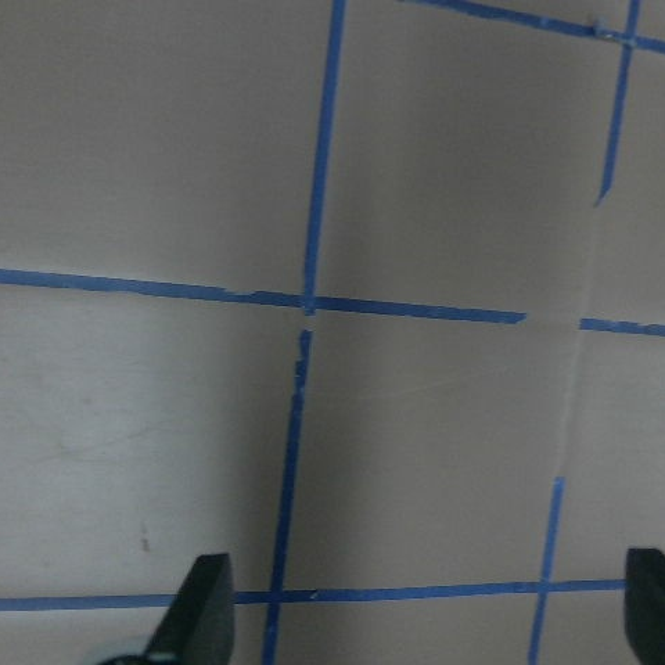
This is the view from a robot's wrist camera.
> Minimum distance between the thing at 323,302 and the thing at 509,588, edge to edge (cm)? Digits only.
22.8
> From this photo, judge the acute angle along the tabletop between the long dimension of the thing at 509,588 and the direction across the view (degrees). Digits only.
5
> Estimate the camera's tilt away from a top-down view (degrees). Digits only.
12
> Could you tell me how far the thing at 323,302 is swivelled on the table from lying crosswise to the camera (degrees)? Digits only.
5
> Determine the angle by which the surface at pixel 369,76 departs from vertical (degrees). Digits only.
90
